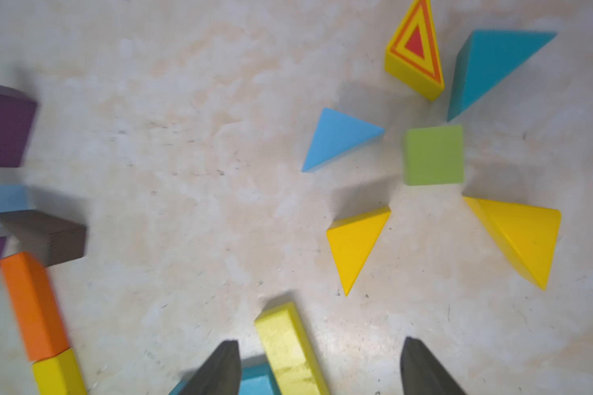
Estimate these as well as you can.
end effector tip to the green cube at <433, 154> distance ... 105 mm
end effector tip to the yellow triangle at <355, 246> distance ... 72 mm
